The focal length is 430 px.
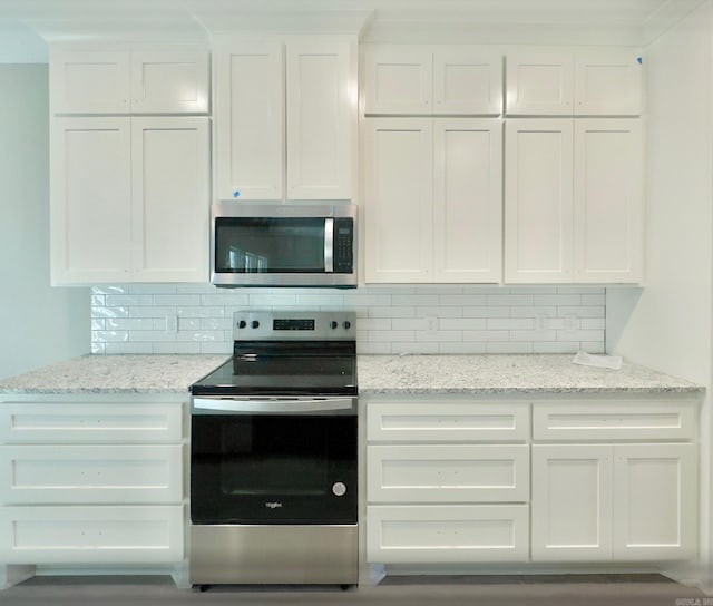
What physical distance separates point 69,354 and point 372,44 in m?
2.41

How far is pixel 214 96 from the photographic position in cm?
209

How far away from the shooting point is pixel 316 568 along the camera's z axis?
1.80m

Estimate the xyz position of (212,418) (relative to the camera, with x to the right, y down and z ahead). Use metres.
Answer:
(-0.60, 0.48, 1.78)

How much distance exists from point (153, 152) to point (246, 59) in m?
0.64

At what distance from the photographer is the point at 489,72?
2.14m

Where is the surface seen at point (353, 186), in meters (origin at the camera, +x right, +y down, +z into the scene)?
(-0.01, -0.57, 2.10)

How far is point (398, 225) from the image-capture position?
2.16 meters

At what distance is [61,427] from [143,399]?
36 cm

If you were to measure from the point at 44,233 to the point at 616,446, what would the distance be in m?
3.16

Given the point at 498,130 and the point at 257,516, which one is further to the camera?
the point at 498,130

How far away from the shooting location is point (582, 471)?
6.05ft

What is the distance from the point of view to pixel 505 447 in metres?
1.84

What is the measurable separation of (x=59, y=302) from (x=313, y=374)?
1.66 meters

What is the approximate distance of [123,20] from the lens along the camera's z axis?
2.04 meters

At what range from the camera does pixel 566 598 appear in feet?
5.99

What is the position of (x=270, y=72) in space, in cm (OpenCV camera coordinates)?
(-42, -111, 208)

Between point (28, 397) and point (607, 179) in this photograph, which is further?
point (607, 179)

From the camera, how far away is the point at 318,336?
94.8 inches

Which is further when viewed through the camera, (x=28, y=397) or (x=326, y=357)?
(x=326, y=357)

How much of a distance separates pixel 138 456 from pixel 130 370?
1.50 feet
